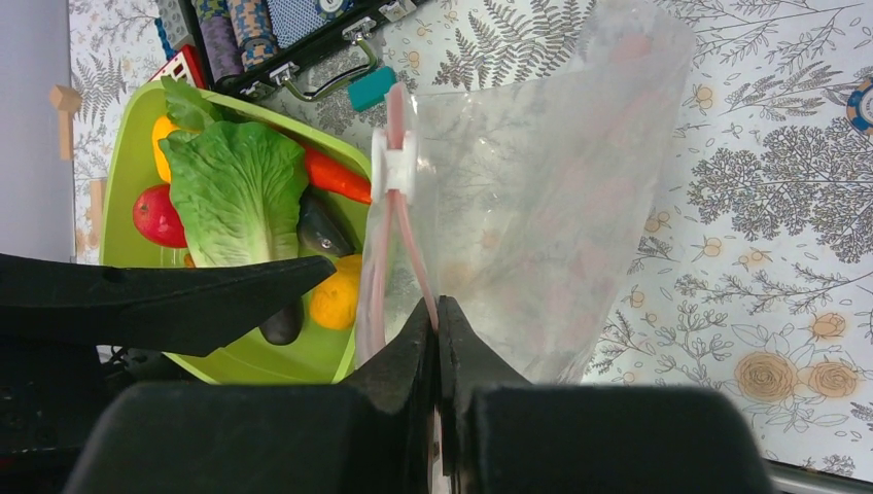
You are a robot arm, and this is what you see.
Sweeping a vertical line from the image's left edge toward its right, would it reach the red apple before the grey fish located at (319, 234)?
Yes.
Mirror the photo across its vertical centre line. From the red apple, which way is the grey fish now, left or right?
Left.
